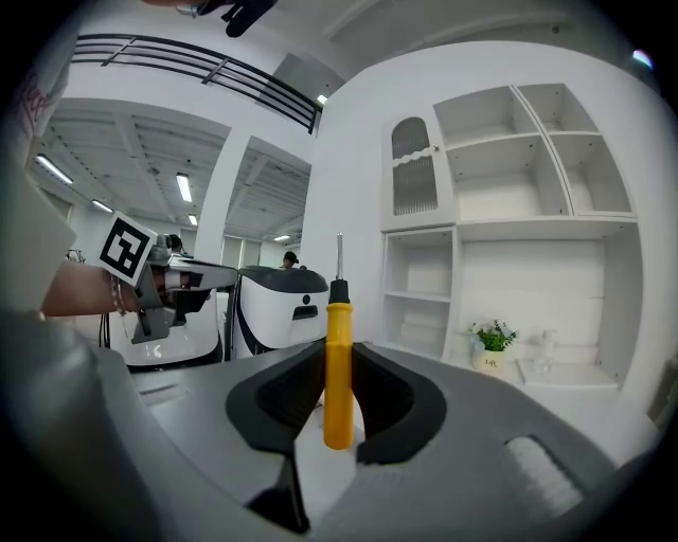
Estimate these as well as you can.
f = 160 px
- How much is the distance from the spot at pixel (231,258) to the spot at pixel (444,282)? [meters] A rough figure will do. Tell me briefly.
- Just about 5.5m.
- I want to know how far the spot at pixel (306,166) is from the camera. [meters] A rough figure will do. Answer in a sentence.
- It's about 1.7m away.
- The spot at pixel (379,350) vs the spot at pixel (444,282): is the first one nearer the camera?
- yep
